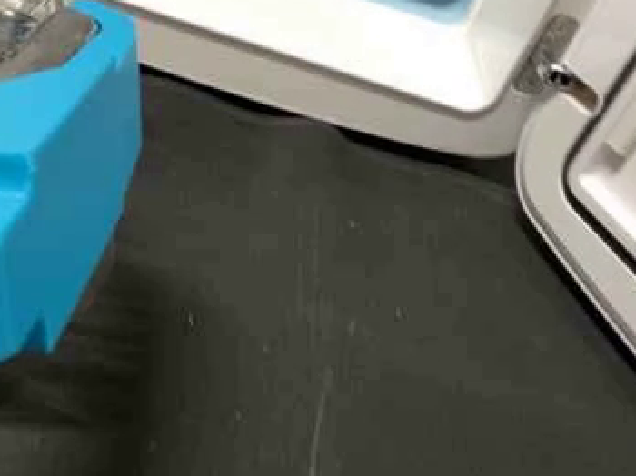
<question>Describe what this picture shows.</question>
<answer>A close view of a dark, marked surface with an open white appliance at the top and right, and a bright blue part reaching in from the left.</answer>
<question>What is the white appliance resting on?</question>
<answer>It is resting on a dark, scuffed surface.</answer>
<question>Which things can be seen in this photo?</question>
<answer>A bright blue piece at the left edge, a white appliance with an open door, a metal hinge and a dark scuffed surface are in view.</answer>
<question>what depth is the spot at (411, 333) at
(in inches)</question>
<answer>approximately 10.3 in</answer>
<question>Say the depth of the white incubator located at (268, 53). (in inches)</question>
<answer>approximately 12.4 in</answer>
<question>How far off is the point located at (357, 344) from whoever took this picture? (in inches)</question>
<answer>approximately 9.8 in</answer>
